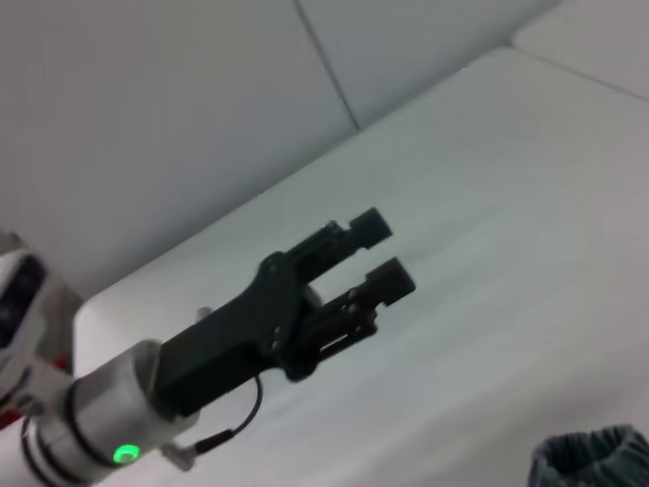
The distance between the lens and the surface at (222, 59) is 25.7 inches.
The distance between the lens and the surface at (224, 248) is 26.2 inches.
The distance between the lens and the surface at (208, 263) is 25.9 inches.
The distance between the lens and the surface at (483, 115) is 24.7 inches.
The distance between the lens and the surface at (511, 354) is 16.0 inches.
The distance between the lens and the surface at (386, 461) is 15.4 inches.
